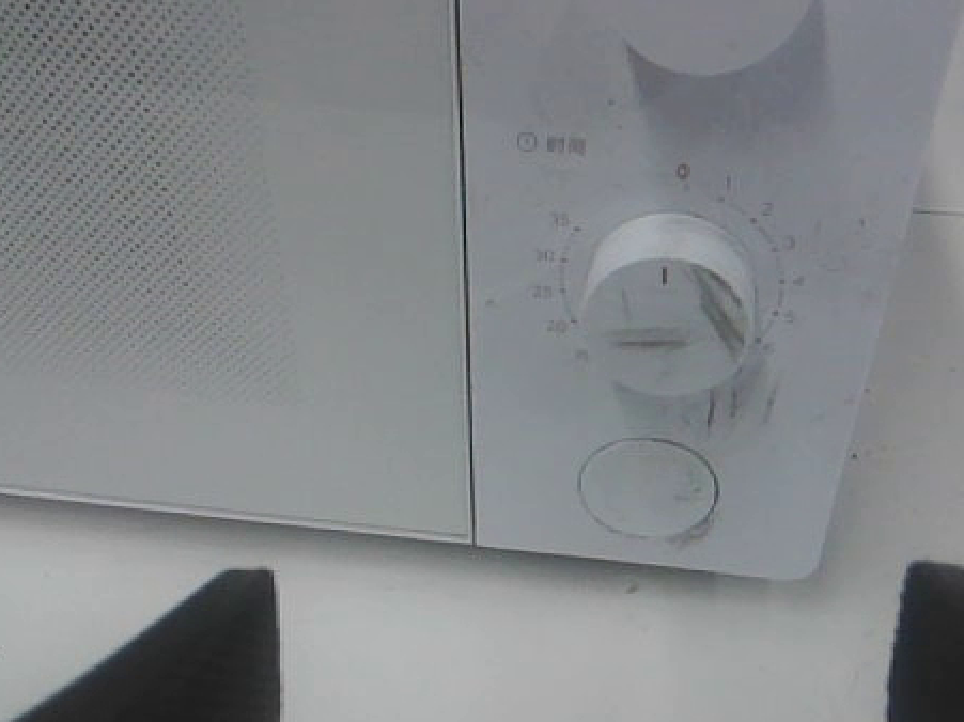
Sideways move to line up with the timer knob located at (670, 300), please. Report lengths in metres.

Looks like 0.019 meters right.

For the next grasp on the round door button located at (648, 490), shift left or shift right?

Right, that's it.

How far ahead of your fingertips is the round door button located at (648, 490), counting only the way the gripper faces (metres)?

Around 0.145 meters forward.

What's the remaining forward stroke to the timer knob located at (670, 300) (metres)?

Looks like 0.108 meters.

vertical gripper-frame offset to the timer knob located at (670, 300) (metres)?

A correction of 0.007 meters up.

